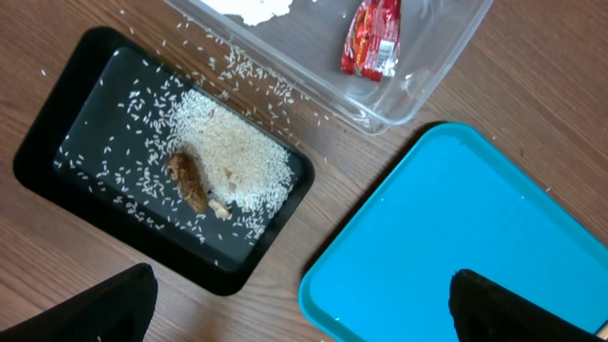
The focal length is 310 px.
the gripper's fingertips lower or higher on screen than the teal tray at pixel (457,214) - Lower
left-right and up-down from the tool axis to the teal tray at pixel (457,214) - Right 19.0 cm and down 14.5 cm
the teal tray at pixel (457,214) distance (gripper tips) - 34.8 cm
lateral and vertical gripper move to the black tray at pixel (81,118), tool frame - Left 25.0 cm and down 2.3 cm
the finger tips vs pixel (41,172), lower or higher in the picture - Lower
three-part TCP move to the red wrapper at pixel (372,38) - Right 7.0 cm, up 5.6 cm and forward 27.9 cm
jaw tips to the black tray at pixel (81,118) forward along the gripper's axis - 26.0 cm
